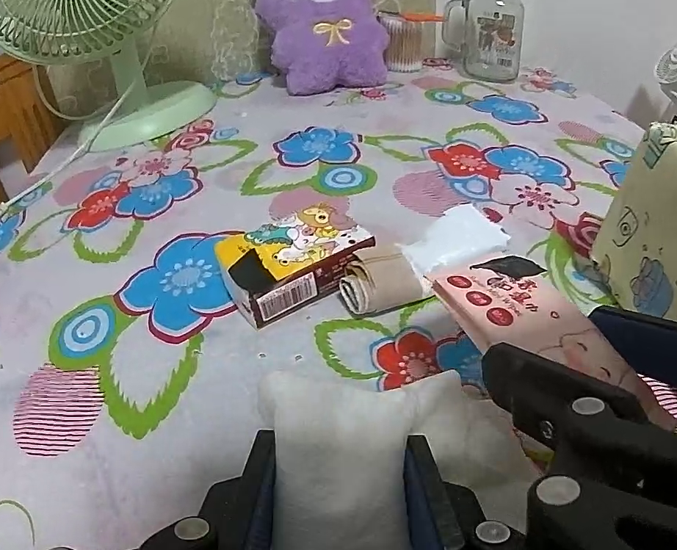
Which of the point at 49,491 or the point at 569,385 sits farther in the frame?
the point at 49,491

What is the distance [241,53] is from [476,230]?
495 mm

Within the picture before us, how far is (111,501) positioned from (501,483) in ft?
0.494

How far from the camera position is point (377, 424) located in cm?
12.0

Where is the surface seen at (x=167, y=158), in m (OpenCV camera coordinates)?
(-0.158, -0.112, 0.392)

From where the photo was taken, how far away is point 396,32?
52.4cm

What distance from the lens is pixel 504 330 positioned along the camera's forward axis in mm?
129

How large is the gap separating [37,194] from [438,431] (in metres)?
0.436

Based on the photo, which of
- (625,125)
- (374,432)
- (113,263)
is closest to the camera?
(374,432)

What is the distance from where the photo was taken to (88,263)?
10.89 inches

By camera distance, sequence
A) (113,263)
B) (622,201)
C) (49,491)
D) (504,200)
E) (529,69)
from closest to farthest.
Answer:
(49,491) < (622,201) < (113,263) < (504,200) < (529,69)

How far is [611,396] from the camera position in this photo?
0.079 meters

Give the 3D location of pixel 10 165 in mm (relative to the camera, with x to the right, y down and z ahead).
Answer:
(-502, -186, 551)

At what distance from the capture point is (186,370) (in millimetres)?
204

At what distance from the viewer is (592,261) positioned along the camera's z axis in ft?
0.749

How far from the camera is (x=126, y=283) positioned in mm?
257

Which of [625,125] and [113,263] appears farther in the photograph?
[625,125]

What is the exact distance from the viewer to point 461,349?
0.204m

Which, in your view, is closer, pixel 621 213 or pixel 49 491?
pixel 49 491

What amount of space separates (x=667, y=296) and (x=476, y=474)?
0.481ft

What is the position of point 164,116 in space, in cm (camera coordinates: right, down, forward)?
(-18.6, -17.6, 44.6)

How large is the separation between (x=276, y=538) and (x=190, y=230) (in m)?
0.241

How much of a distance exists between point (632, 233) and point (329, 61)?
1.268 feet
